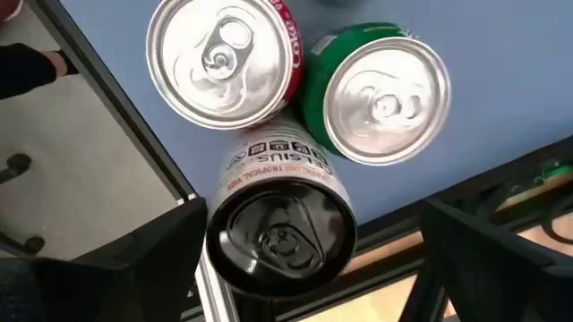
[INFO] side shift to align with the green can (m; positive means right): 0.02
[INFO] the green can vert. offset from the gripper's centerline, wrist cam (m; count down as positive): -0.04
